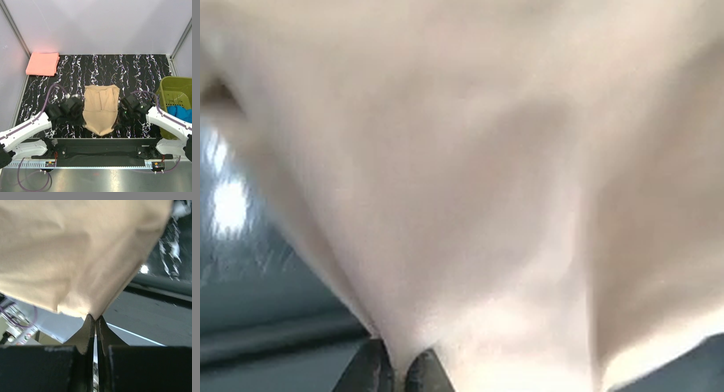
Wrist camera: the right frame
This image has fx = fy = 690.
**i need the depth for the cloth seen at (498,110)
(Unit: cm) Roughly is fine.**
The camera is 26 cm from the cloth seen at (498,110).

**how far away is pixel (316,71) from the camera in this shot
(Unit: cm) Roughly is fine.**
Close to 22 cm.

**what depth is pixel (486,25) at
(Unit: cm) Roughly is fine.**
25 cm.

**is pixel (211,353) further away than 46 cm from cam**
Nope

